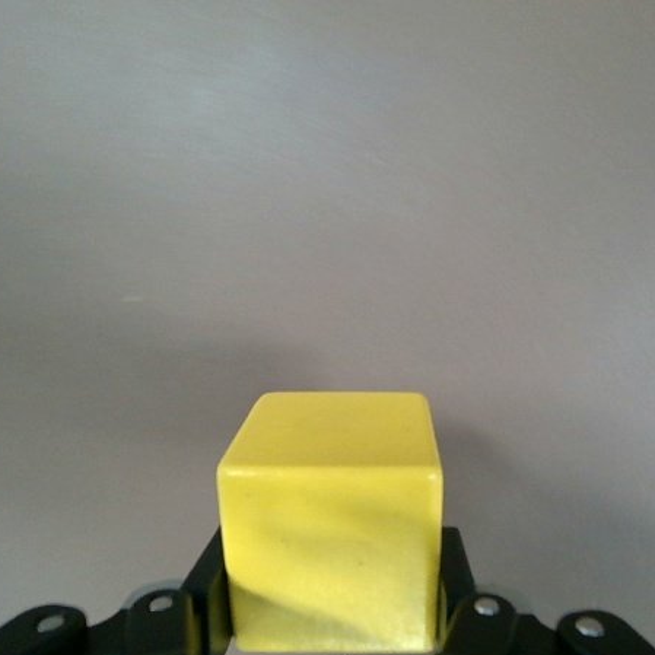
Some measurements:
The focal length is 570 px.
Question: Planning a pinch grasp: is the yellow block narrower than the 0.1 meters finger gap? Answer yes or no.
Answer: yes

Question: Determine the length of the yellow block.
Answer: 0.069 meters

Question: Say the depth of the yellow block.
Answer: 0.122 meters

